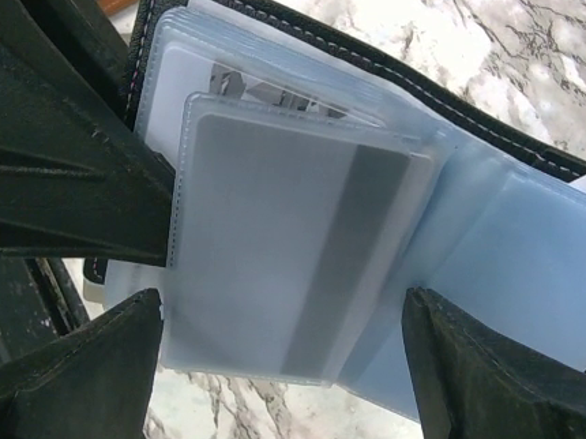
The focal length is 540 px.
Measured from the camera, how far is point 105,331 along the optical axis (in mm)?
111

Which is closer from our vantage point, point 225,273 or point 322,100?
point 322,100

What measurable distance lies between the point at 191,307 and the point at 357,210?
0.176 feet

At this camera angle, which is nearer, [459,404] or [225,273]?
[459,404]

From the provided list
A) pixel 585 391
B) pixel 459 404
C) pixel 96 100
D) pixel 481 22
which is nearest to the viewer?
pixel 585 391

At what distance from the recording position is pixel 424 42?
26.4cm

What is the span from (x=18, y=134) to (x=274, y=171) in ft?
0.190

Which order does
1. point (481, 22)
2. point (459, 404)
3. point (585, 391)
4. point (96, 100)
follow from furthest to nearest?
point (481, 22) > point (96, 100) > point (459, 404) > point (585, 391)

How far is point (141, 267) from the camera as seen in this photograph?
148mm

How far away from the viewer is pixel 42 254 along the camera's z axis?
13.5cm

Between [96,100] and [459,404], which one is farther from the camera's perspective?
[96,100]

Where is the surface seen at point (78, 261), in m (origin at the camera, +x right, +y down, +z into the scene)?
(-0.132, 0.026, 0.331)

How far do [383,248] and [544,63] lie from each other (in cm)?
17.0

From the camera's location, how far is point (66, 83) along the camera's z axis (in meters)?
0.116

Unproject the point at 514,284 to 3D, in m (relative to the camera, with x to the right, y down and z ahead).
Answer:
(0.055, 0.016, 0.130)

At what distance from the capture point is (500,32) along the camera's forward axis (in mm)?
253

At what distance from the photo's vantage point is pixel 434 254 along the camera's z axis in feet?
0.436

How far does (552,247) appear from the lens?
12.2 centimetres

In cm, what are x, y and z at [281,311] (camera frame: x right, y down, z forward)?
(-0.3, 2.5, 14.6)

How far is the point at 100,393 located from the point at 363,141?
7.5 centimetres

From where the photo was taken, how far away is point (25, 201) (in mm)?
131

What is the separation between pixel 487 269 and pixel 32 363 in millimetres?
102

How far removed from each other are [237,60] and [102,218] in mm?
52
